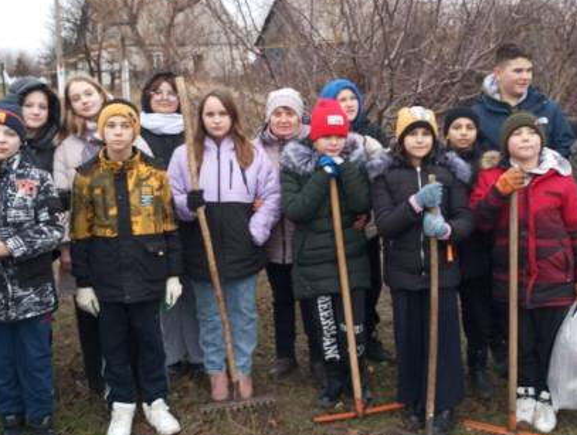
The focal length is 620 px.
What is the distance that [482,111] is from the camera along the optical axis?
4.09 metres

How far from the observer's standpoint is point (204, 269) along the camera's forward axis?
12.8ft

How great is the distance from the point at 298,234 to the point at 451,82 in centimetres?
221

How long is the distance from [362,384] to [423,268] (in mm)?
1001

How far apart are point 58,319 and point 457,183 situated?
12.8 feet

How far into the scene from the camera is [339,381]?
4035 mm

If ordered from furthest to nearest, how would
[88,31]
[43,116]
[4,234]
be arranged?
[88,31]
[43,116]
[4,234]

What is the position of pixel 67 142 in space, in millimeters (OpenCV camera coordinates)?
(-1391, -473, 3909)

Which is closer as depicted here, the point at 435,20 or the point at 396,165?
the point at 396,165

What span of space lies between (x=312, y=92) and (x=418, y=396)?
8.74 feet

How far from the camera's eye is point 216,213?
384cm

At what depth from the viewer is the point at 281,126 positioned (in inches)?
159

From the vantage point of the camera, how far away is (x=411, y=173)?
11.6 feet

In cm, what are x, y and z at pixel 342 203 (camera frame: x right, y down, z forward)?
(32, -9, 375)

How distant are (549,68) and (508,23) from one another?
143 cm

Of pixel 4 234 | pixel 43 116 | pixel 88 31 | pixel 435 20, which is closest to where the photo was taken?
pixel 4 234

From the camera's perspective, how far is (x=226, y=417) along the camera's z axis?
3.87 metres

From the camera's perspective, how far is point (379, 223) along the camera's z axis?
11.6ft

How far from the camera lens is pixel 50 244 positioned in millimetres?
3276

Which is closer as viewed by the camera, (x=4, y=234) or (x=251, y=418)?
(x=4, y=234)

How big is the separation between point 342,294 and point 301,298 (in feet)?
0.86

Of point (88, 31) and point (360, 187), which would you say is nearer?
point (360, 187)

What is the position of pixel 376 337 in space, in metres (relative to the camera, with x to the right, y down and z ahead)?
(0.68, 0.93, 4.81)
